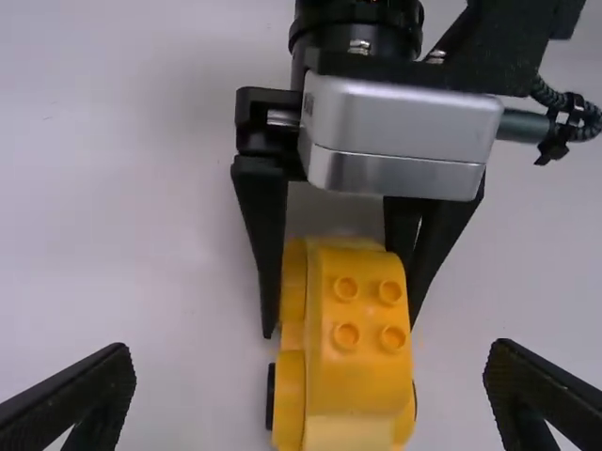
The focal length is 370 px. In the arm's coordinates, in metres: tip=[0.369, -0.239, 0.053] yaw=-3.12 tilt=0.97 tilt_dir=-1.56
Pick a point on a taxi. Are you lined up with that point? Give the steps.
Taxi: pixel (357, 328)
Spot straight below the gripper: (308, 380)
Gap right in the picture ≈ 0.017 m
Gap up in the picture ≈ 0.016 m
Picture right, in the arm's axes = (cos(yaw), sin(yaw)) = (cos(-3.12), sin(-3.12)) = (-1.000, -0.022)
Picture up, in the arm's axes = (-sin(yaw), cos(yaw)) = (0.022, -1.000)
Move = gap right × picture right + gap up × picture up = 0.017 × (-1.000, -0.022) + 0.016 × (0.022, -1.000) = (-0.017, -0.016) m
New position = tip + move = (0.369, -0.239) + (-0.017, -0.016) = (0.352, -0.255) m
Length of the move = √((-0.017)² + (-0.016)²) = 0.023 m
Lined up (within 0.02 m)? 0.023 ≥ 0.02, so no
